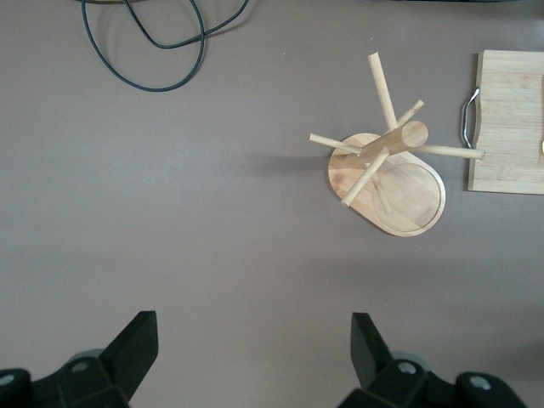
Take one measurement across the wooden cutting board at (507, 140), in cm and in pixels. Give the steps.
Real size ≈ 24.0 cm
Edge pixels: (505, 192), (511, 51)
Size in the image = sqrt((511 - 505)^2 + (192 - 51)^2) = 141 px
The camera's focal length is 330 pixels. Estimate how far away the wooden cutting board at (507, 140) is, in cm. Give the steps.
Depth = focal length * real size / size in the image = 330 * 24.0 / 141 = 56.2 cm
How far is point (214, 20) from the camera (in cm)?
58.1
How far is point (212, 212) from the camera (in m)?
0.598
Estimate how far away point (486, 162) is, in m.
0.564
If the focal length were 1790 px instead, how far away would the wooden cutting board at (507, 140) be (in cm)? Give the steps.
Depth = focal length * real size / size in the image = 1790 * 24.0 / 141 = 304.7 cm
